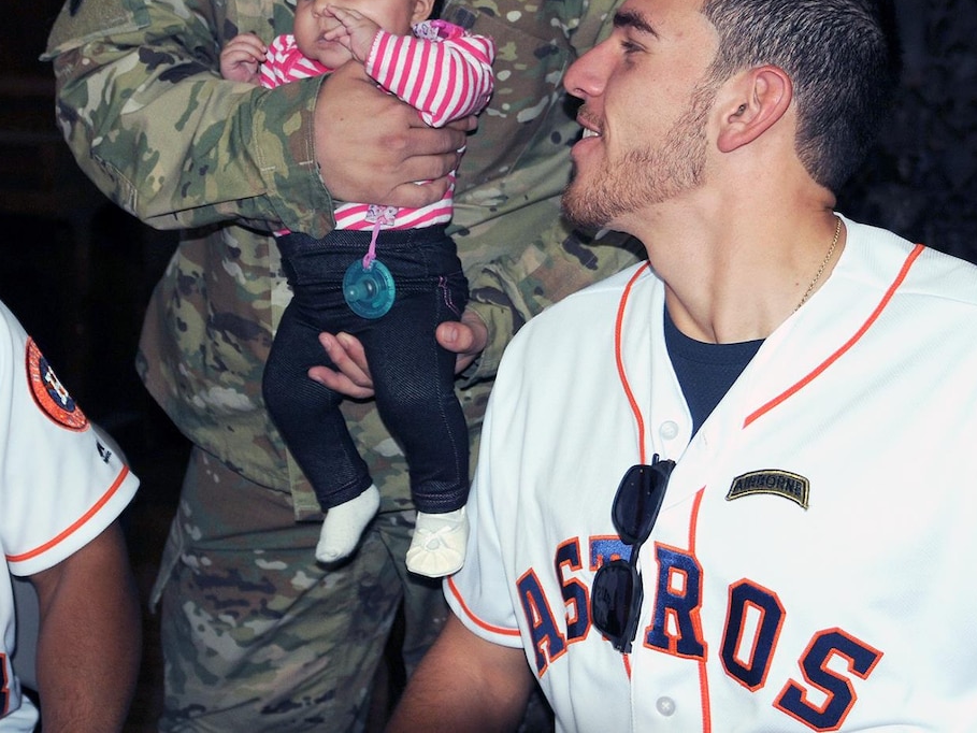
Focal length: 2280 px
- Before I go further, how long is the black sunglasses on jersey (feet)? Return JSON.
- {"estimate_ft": 0.4}
